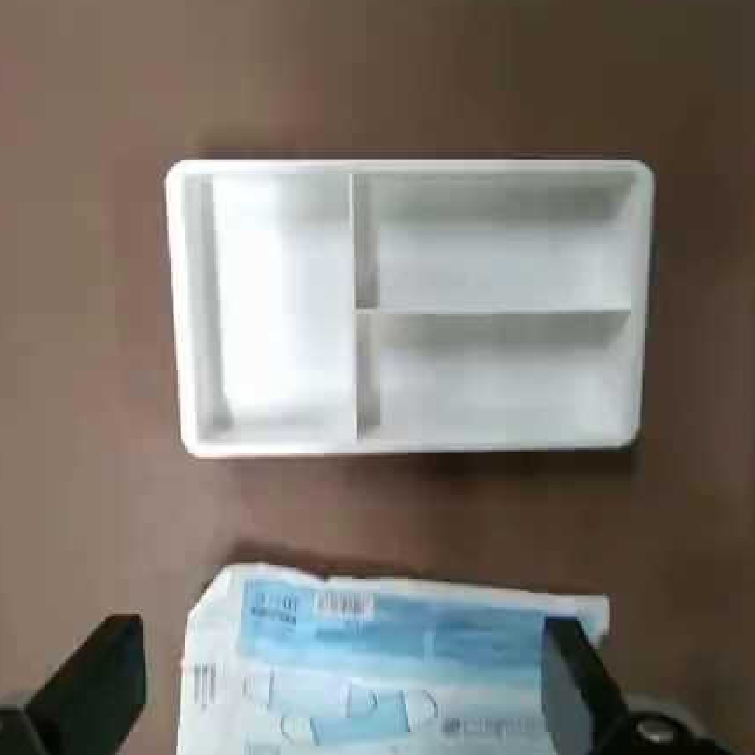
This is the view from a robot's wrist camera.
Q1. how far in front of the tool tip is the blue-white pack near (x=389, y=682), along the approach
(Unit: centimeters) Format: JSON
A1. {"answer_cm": 22.0}

